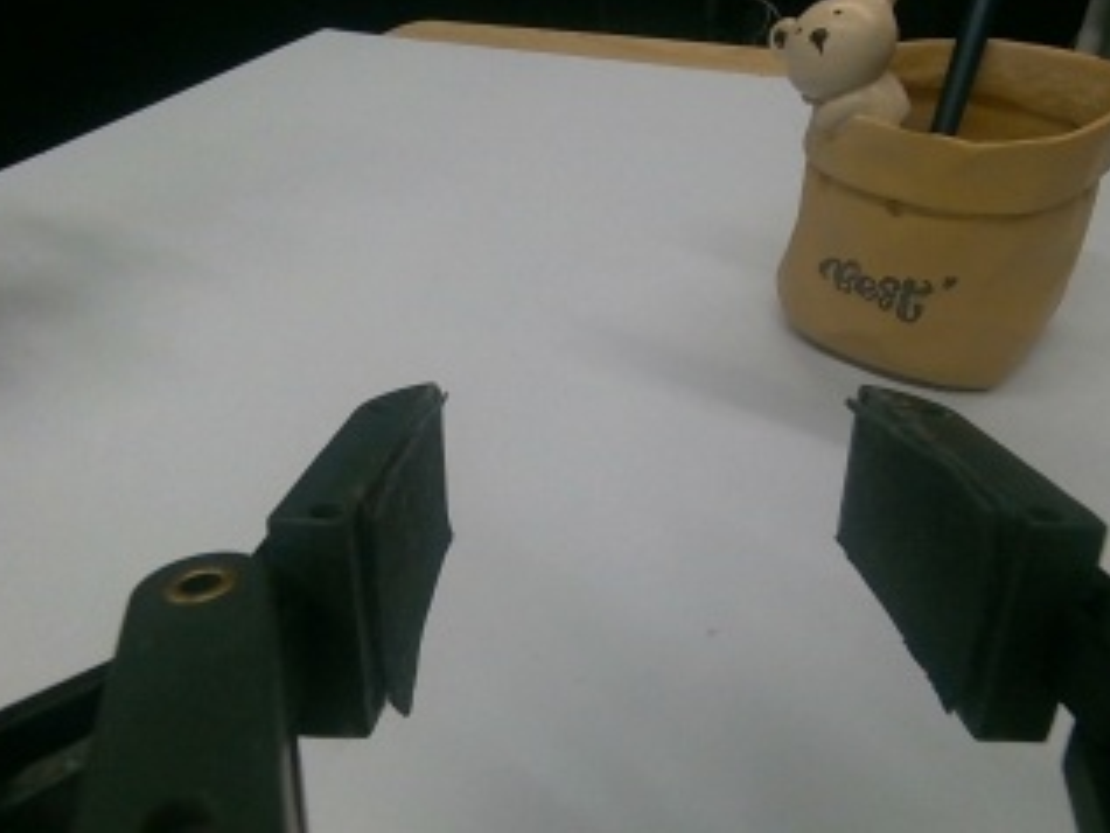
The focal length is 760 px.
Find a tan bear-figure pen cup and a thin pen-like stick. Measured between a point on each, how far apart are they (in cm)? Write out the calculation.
Tan bear-figure pen cup: pixel (940, 232), depth ≈ 19.1 cm
Thin pen-like stick: pixel (971, 43), depth ≈ 20.7 cm
Gap across the image ≈ 5.8 cm
Depth gap = 20.7 − 19.1 = 1.6 cm
Straight-line distance = √(gap across the image² + depth gap²) = √(5.8² + 1.6²) = 6.0 cm
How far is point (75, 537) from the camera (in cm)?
23.0
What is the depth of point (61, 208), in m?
0.42
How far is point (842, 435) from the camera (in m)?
0.22
